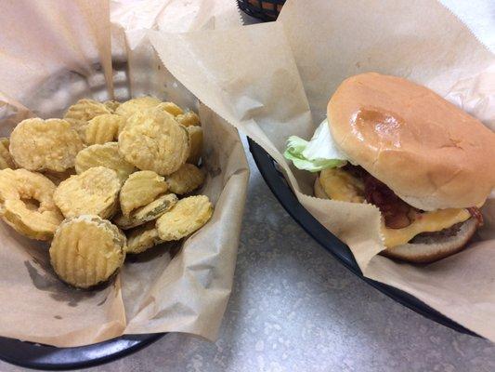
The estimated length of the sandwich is four inches.
